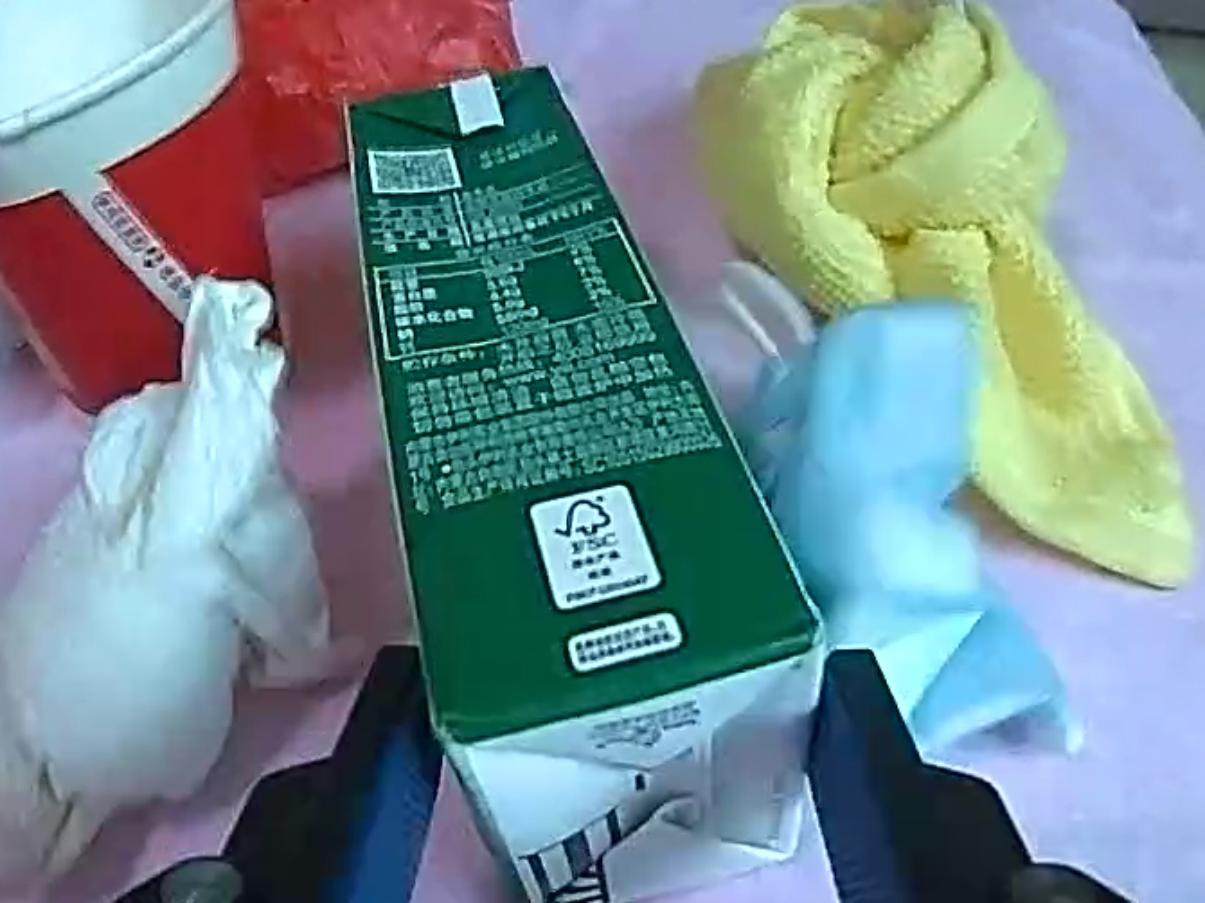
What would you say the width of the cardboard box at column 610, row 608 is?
From the image, the width of the cardboard box at column 610, row 608 is estimated at 37 mm.
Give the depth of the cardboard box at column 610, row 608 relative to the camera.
Measured from the camera, the cardboard box at column 610, row 608 is 106 mm away.
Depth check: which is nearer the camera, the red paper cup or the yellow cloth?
Comparing how far the red paper cup and the yellow cloth are from the camera, the nearer is the red paper cup.
